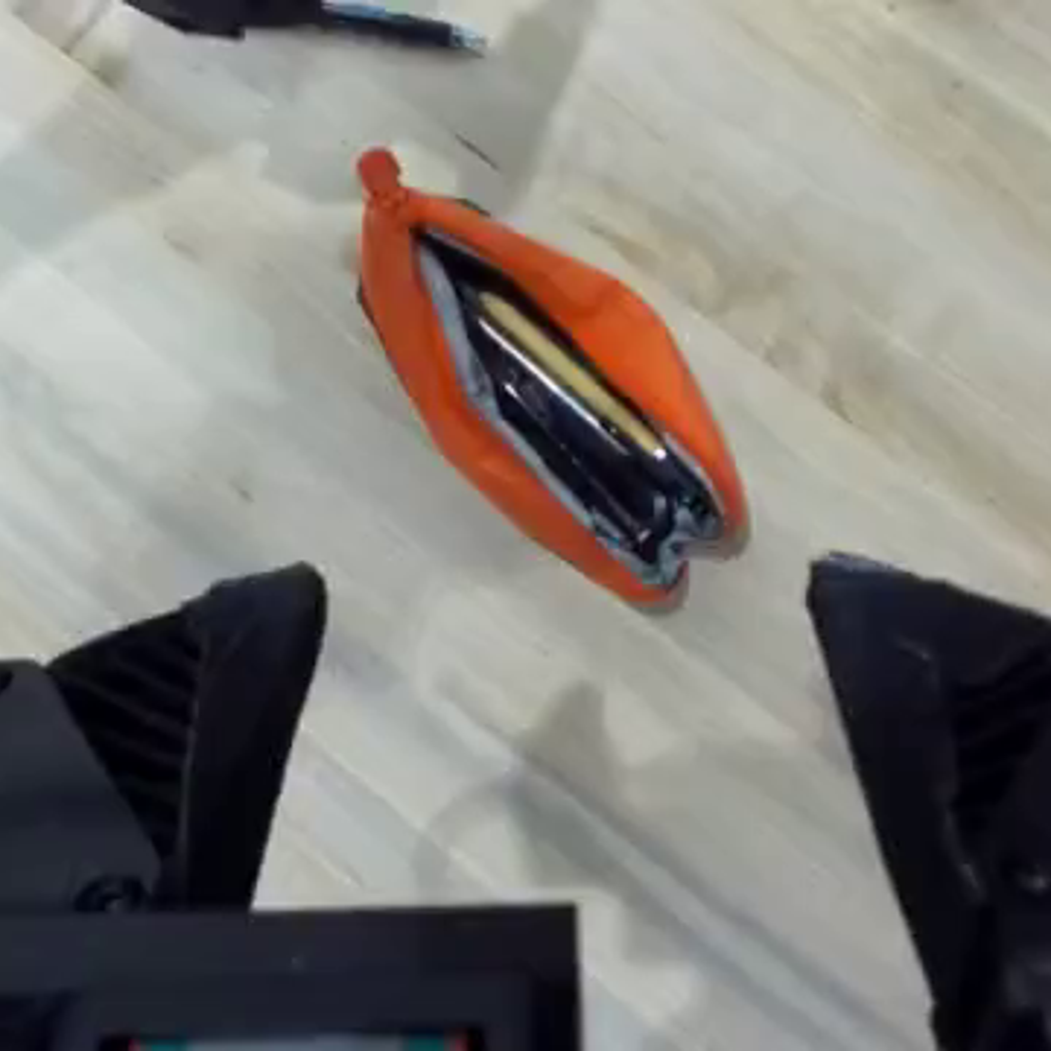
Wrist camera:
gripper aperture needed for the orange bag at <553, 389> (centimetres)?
roughly 11.4 centimetres
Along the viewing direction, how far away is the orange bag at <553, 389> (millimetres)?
roughly 493 millimetres
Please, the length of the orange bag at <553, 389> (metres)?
roughly 0.214 metres
